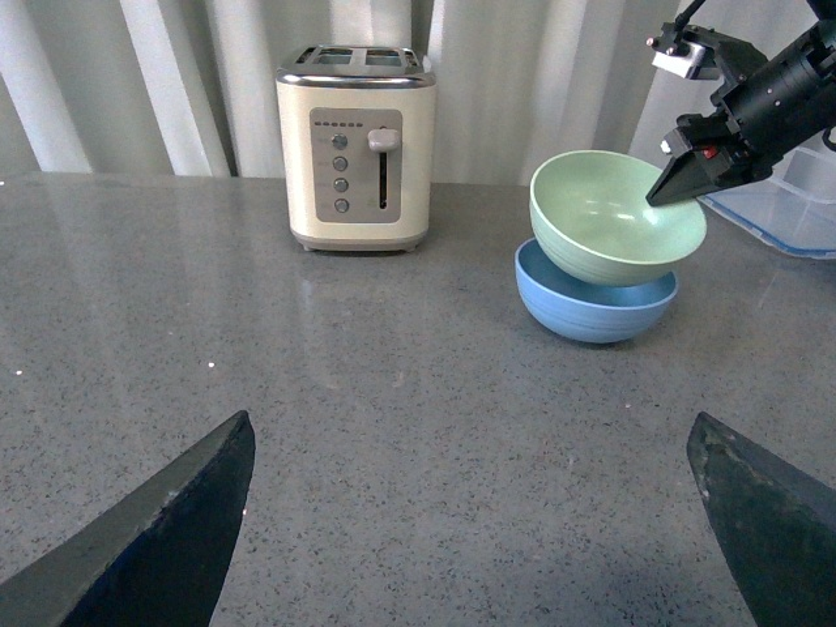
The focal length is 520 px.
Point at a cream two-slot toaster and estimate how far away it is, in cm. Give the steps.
Position in the image: (355, 103)
Edges: (284, 148), (431, 148)
Size in the image = 431 - 284 = 147 px
Real size ≈ 14.1 cm
Depth = focal length · real size / size in the image = 520 · 14.1 / 147 = 49.9 cm
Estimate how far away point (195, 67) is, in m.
0.681
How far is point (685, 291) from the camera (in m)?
0.526
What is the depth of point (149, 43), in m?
0.652
